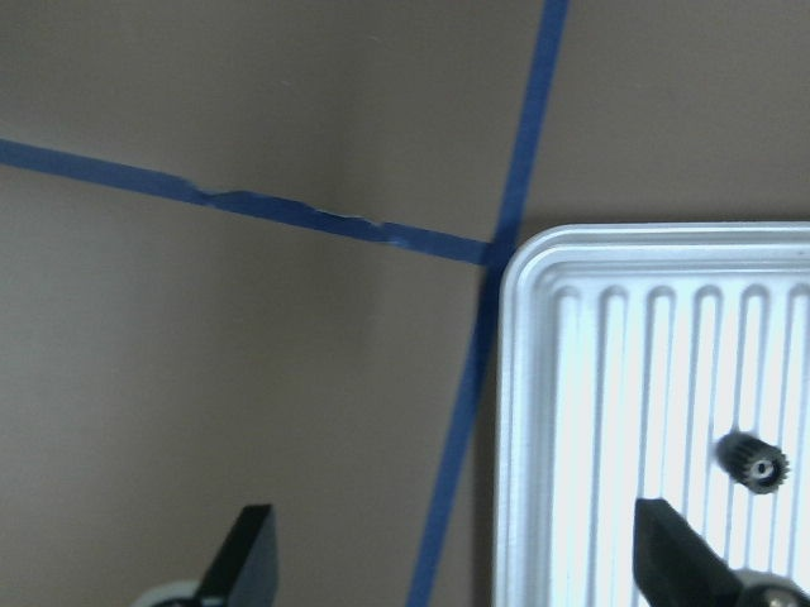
(1) how far do the fingers have to go forward to get to the small dark bearing gear located at [754, 462]
[A] 23.6 cm [B] 8.0 cm [C] 13.8 cm
Solution: B
(2) how far do the fingers have to go forward to get to the ribbed metal tray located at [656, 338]
[A] 9.1 cm [B] 14.5 cm
Solution: A
(3) For a straight-on approach to the ribbed metal tray, what lateral and vertical repositioning does the gripper need first?
[A] right: 9.3 cm; down: 3.6 cm [B] left: 9.3 cm; up: 3.6 cm [C] left: 9.3 cm; down: 3.6 cm [D] right: 9.3 cm; up: 3.6 cm
Solution: D
(4) Do you need to move left to be aligned with the small dark bearing gear located at [754, 462]?
[A] No [B] Yes
Solution: A
